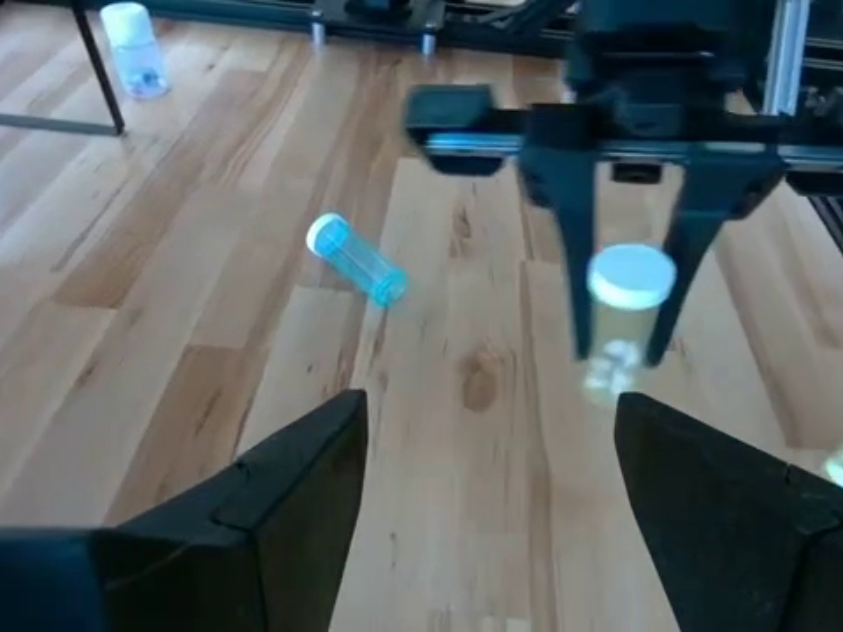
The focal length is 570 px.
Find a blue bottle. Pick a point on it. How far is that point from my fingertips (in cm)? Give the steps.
Where the fingertips would meet: at (504, 420), depth ≈ 11.0 cm
Blue bottle: at (357, 262), depth ≈ 32.6 cm
Forward = object depth - fingertip depth = 32.6 - 11.0 = 21.6 cm
Right of the fingertips ≈ -6.4 cm
Down from the fingertips ≈ -5.2 cm
Distance = √(forward² + right² + down²) = √(21.6² + (-6.4)² + (-5.2)²) = 23.1 cm
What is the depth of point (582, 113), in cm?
20.8
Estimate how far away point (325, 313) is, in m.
0.318
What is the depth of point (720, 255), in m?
0.380
